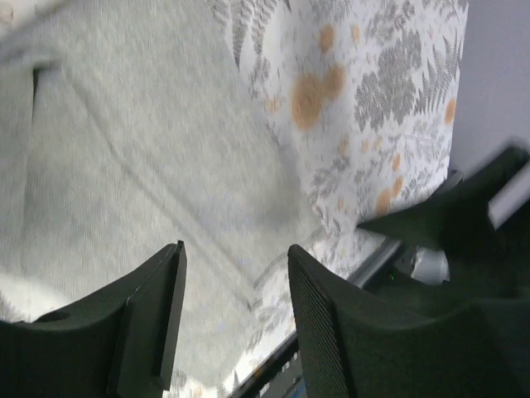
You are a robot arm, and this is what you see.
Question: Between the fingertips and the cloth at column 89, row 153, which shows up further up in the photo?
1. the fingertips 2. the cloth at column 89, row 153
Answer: 2. the cloth at column 89, row 153

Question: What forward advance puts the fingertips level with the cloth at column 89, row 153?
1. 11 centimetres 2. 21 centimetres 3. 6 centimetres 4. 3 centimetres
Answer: 3. 6 centimetres

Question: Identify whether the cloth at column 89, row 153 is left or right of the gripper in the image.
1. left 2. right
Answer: 1. left

